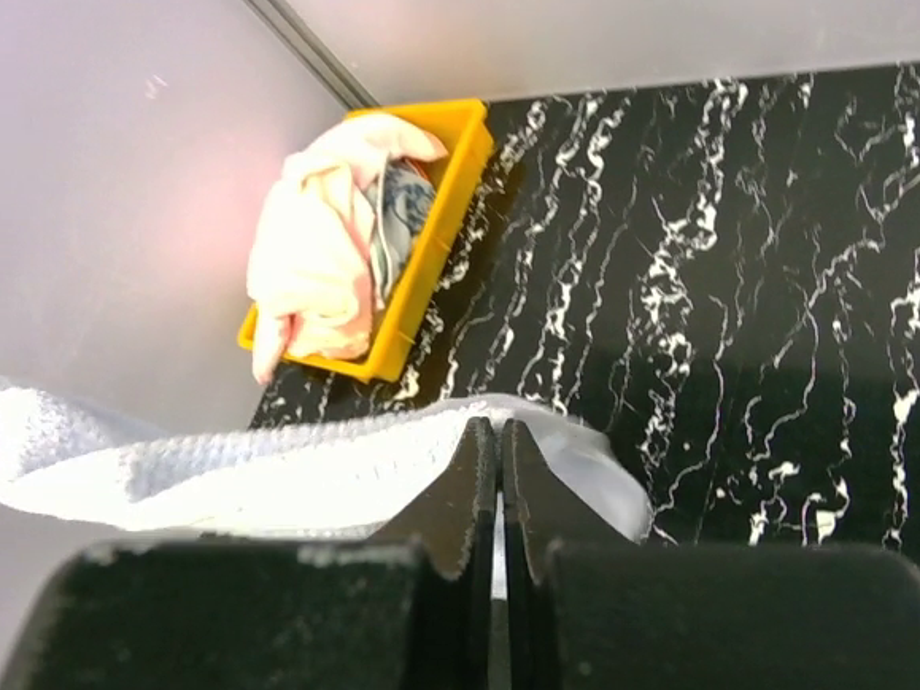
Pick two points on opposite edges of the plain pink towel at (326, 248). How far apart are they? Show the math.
Actual span ≈ 32.8 cm
Edge pixels: (285, 351), (381, 114)
Apparent span = √((381 − 285)² + (351 − 114)²) = 256 px
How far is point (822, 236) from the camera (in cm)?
55.9
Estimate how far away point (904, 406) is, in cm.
47.5
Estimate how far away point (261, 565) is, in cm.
3.3
